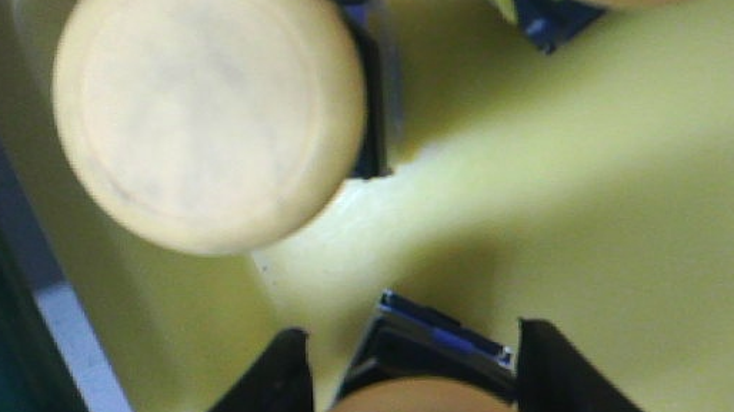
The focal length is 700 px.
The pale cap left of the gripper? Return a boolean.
true
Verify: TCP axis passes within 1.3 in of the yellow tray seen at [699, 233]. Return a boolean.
false
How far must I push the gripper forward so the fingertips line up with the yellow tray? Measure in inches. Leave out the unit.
1.9
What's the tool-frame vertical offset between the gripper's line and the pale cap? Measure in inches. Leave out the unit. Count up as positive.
2.1
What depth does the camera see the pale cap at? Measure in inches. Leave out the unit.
3.3
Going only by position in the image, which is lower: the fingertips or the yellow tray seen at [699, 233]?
the fingertips
